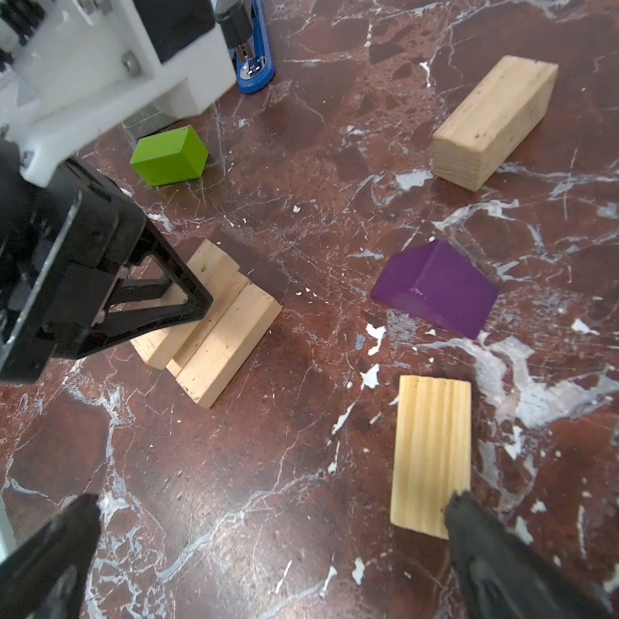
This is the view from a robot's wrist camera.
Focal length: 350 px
(1) Of two statements, 'the lime-green brick at [169, 156] is left of the centre' and 'the lime-green brick at [169, 156] is right of the centre', which is false, the first or the second?
A) the first
B) the second
Solution: B
(2) For a vector drawn from the purple block at [431, 284] to the lime-green brick at [169, 156] in image coordinates, does its horizontal component point right or left?
A) right
B) left
Solution: B
(3) If both were the same real size, which would look smaller in the photo: the purple block at [431, 284] or the lime-green brick at [169, 156]?
A) the lime-green brick
B) the purple block
Solution: A
(4) Scanning the photo from top to bottom, which of the lime-green brick at [169, 156] or the purple block at [431, 284] would you reach last?
A) the purple block
B) the lime-green brick
Solution: A
(5) Scanning upward from the bottom edge of the image, which of the purple block at [431, 284] or the lime-green brick at [169, 156] do you hit first?
A) the lime-green brick
B) the purple block
Solution: B
(6) After a horizontal flip (left swapped with right), which half of the image would the purple block at [431, 284] be in, left or right?
A) right
B) left
Solution: B
